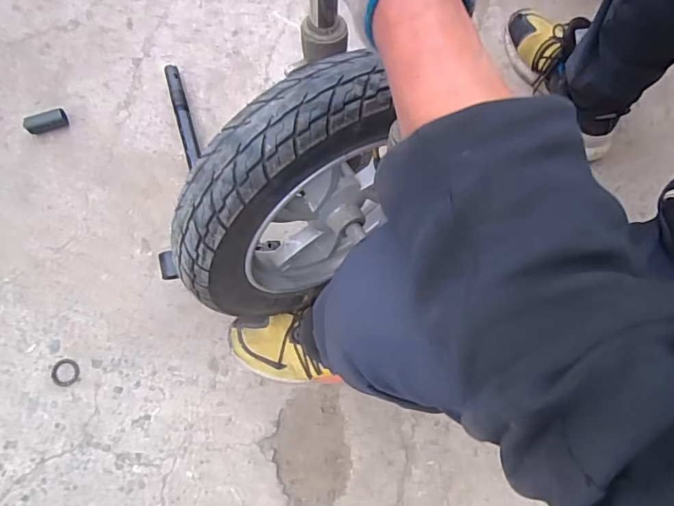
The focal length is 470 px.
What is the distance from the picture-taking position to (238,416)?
27.82 inches

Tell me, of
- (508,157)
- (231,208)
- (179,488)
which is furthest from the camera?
(179,488)

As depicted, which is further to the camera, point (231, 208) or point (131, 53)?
point (131, 53)

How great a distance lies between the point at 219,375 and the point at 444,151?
2.007 ft

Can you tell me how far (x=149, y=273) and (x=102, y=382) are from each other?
175mm

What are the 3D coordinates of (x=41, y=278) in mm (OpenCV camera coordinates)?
(-471, 41, 754)

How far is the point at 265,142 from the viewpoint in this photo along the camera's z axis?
396mm

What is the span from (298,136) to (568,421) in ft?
0.970

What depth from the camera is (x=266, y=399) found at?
28.15 inches

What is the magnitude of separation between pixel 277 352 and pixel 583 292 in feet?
1.720

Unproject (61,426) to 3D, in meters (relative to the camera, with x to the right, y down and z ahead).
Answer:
(-0.404, 0.255, 0.696)

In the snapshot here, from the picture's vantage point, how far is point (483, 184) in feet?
0.667

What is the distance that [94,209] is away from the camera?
782 mm

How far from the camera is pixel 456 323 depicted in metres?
0.213

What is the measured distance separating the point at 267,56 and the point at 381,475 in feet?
2.375

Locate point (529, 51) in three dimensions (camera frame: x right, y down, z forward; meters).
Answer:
(0.328, -0.343, 0.807)

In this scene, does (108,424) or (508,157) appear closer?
(508,157)

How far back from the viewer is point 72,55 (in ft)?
2.826

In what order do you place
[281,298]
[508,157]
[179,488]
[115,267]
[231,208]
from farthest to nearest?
[115,267], [179,488], [281,298], [231,208], [508,157]

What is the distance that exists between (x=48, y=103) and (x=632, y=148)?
3.369 feet

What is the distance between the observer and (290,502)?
683 mm

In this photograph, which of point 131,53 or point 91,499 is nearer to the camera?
point 91,499

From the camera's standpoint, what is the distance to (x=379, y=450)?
70.3cm
